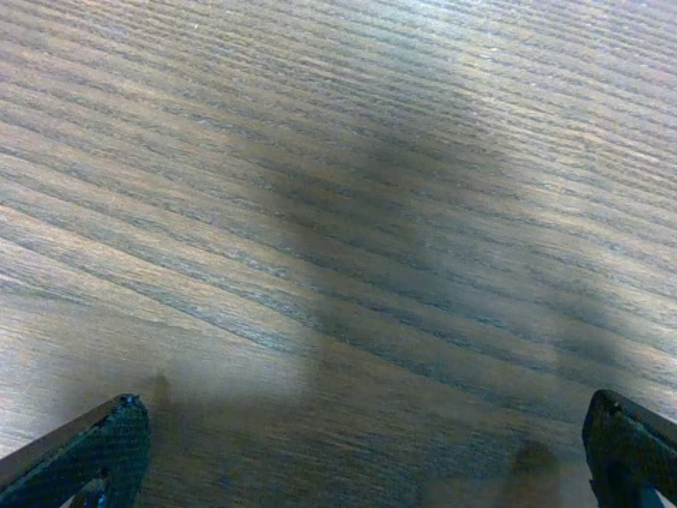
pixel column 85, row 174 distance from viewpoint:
11.6 centimeters.
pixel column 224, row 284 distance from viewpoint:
11.0 centimeters.
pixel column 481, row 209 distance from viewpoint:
12.1 centimeters.
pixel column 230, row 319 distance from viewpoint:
10.7 centimeters.
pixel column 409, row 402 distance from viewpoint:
10.4 centimeters.
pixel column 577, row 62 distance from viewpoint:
13.9 centimeters.
